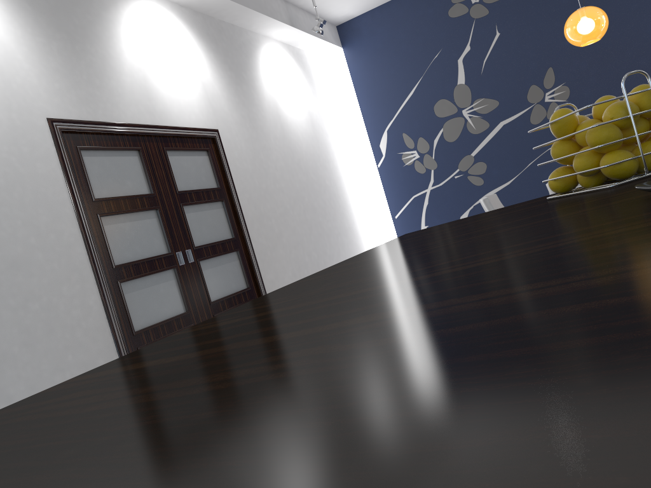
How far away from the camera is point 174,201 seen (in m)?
4.31

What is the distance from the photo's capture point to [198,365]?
15.3 inches

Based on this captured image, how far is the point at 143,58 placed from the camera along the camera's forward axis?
4367mm

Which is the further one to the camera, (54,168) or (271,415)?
(54,168)

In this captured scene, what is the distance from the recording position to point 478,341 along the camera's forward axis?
241mm

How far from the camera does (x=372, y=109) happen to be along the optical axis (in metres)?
7.46

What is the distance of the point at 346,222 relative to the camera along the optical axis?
6974 millimetres

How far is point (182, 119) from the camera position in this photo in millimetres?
4601

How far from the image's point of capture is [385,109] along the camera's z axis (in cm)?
738

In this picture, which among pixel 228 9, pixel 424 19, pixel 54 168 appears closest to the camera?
pixel 54 168

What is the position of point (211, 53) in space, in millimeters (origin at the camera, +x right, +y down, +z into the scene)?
(-1059, -1773, 5232)

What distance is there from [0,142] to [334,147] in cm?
455

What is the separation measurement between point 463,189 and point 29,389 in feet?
18.1

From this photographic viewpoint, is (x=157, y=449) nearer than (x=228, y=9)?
Yes

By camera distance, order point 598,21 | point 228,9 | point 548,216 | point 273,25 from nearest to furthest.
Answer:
point 548,216
point 598,21
point 228,9
point 273,25

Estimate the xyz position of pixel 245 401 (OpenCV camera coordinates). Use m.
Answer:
(-0.04, 0.07, 0.25)

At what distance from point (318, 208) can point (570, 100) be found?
124 inches

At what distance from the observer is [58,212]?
132 inches

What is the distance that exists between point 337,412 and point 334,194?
6678mm

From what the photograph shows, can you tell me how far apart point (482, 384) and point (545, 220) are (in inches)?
21.9

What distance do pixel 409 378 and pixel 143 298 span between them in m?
3.83

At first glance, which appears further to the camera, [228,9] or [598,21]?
[228,9]

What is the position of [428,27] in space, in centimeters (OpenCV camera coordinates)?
(127, -270, 700)
